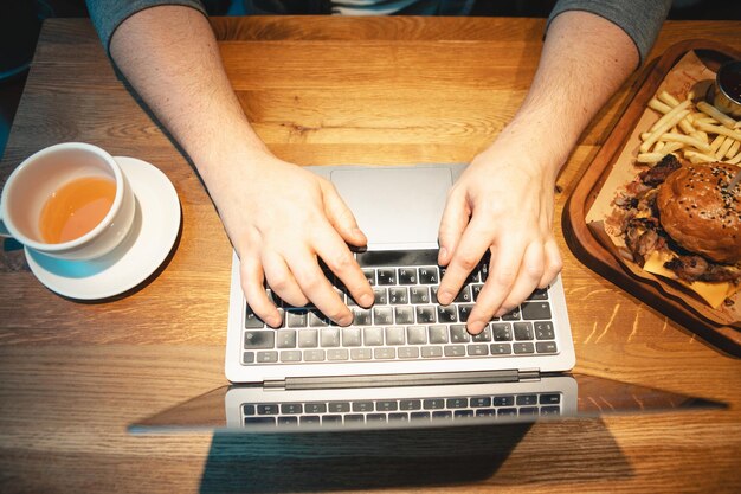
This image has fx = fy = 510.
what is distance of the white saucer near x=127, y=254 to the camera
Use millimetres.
The white saucer near x=127, y=254 sits about 475 millimetres away.

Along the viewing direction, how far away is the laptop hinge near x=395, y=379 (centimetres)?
It's 44.3 centimetres away.

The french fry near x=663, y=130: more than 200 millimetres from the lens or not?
Yes.

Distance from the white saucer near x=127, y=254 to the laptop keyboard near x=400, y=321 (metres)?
Around 0.260 metres.

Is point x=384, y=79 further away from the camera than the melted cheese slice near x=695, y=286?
Yes.

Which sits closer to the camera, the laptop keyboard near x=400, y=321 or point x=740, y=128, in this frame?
I'd say the laptop keyboard near x=400, y=321.

